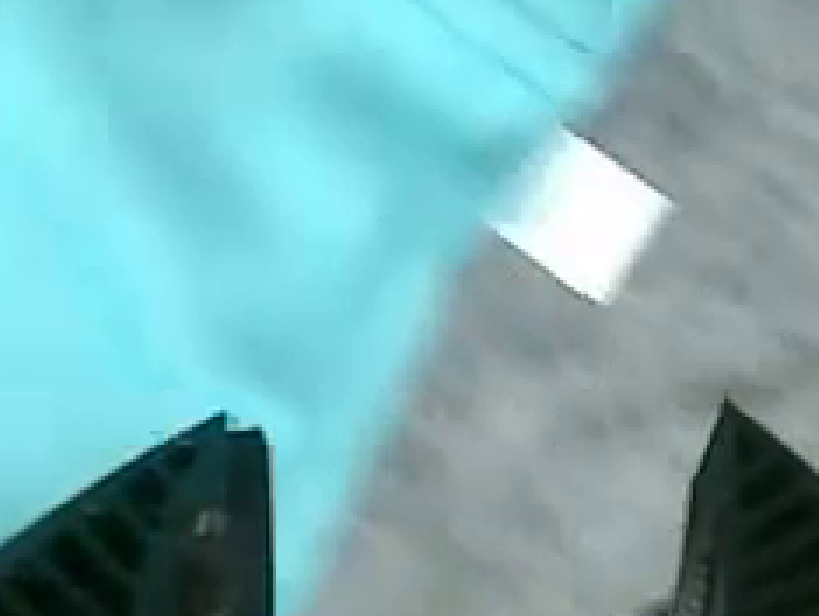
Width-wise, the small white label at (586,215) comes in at 1.7 centimetres.
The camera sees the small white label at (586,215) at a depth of 18.6 centimetres.
